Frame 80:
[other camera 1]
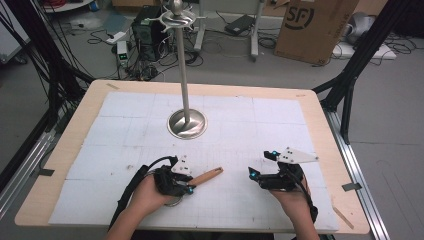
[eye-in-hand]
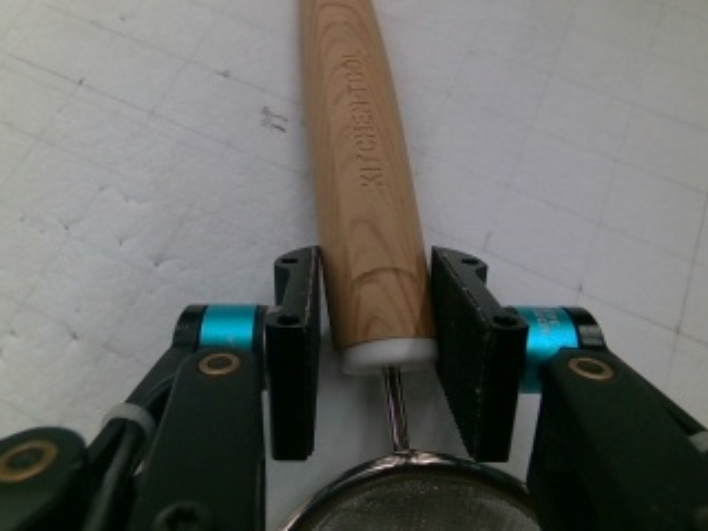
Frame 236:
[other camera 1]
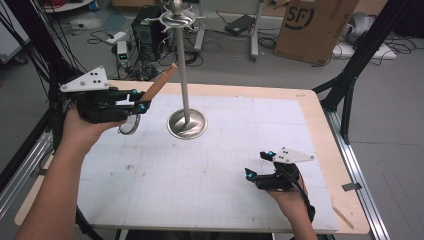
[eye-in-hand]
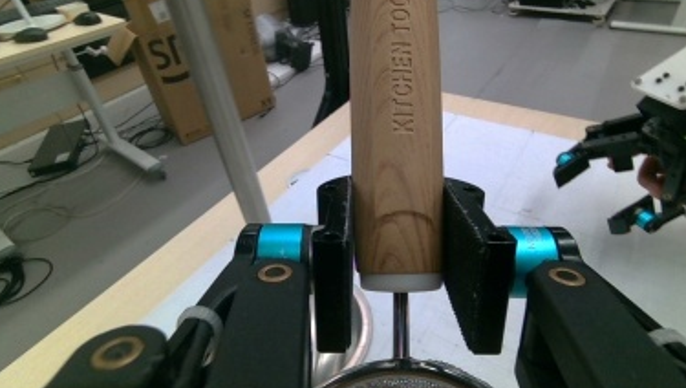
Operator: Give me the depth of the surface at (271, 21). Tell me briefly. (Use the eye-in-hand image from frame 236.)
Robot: Roughly 102.1 inches from the viewpoint.
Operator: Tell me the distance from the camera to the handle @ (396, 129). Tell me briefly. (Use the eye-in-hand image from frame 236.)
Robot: The depth is 3.8 inches.
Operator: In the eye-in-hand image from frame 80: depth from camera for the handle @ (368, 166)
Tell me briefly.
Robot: Roughly 4.1 inches.
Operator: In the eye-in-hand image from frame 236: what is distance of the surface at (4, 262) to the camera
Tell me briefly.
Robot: Roughly 55.8 inches.
